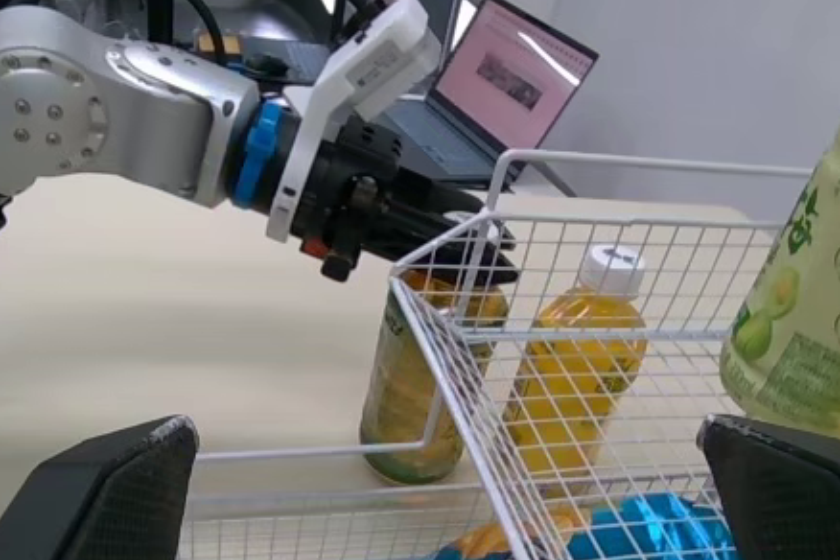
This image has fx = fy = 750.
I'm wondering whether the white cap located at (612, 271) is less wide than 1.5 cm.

nope

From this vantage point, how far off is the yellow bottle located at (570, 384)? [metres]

around 0.367 m

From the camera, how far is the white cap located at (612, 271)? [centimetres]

around 35.3 cm

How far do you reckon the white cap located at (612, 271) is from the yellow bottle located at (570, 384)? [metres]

around 0.058 m

